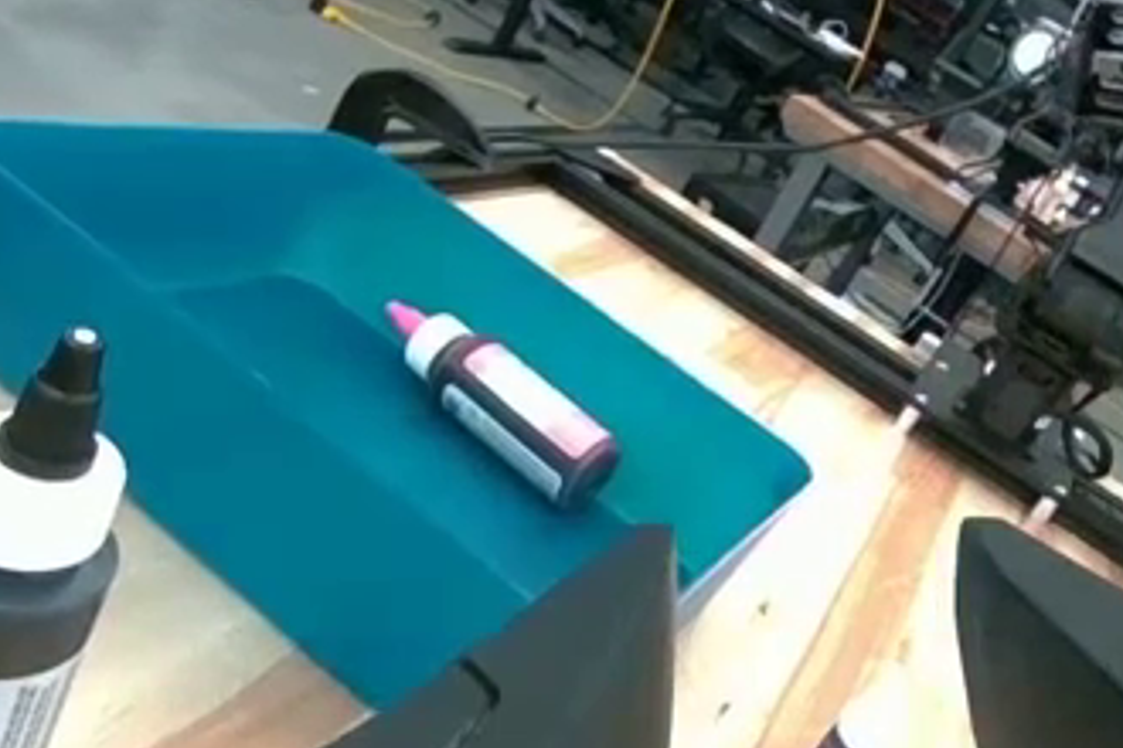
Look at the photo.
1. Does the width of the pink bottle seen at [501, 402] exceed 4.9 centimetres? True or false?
false
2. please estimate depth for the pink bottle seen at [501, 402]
43.4 centimetres
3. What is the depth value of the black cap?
17.7 centimetres
